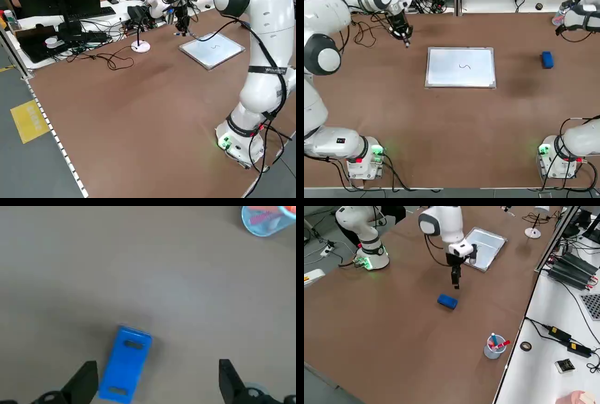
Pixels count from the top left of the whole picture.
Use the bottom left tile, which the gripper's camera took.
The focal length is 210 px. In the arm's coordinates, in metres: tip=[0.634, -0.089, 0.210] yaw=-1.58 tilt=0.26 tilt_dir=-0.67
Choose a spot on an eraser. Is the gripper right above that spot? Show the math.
Eraser: at (127, 364)
Spot straight below the gripper: (148, 331)
Offset right in the picture ≈ -0.032 m
Offset up in the picture ≈ -0.047 m
Picture right, in the arm's axes = (cos(yaw), sin(yaw)) = (cos(-1.58), sin(-1.58)) = (-0.009, -1.000)
Picture up, in the arm's axes = (-sin(yaw), cos(yaw)) = (1.000, -0.009)
Move = offset right * picture right + offset up * picture up = -0.032 * (-0.009, -1.000) + (-0.047) * (1.000, -0.009) = (-0.047, 0.032) m
Goal = tip + move = (0.634, -0.089) + (-0.047, 0.032) = (0.587, -0.057) m
Length of the move = sqrt((-0.047)^2 + 0.032^2) = 0.057 m
Lined up (within 0.02 m)? 0.057 >= 0.02, so no
